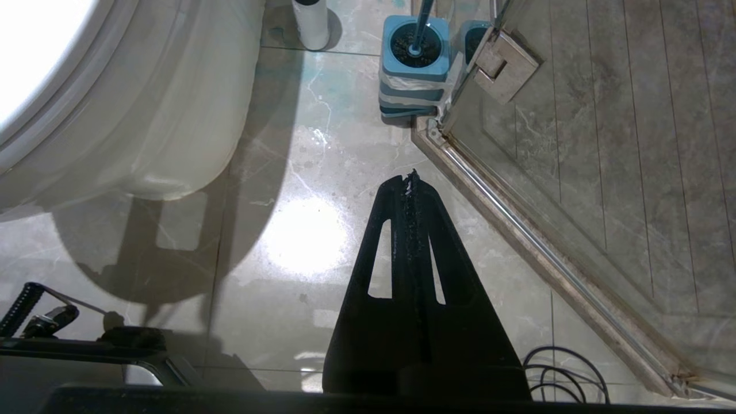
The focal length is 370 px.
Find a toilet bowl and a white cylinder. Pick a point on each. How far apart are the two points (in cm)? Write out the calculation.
Toilet bowl: pixel (143, 115), depth ≈ 37.0 cm
White cylinder: pixel (311, 22), depth ≈ 66.5 cm
Offset in the image plane ≈ 27.1 cm
Depth offset = 66.5 - 37.0 = 29.5 cm
Distance = sqrt(offset in the image plane^2 + depth offset^2) = sqrt(27.1^2 + 29.5^2) = 40.1 cm
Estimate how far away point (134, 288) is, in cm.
62.1
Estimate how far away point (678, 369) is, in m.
0.571
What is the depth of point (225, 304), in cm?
62.2
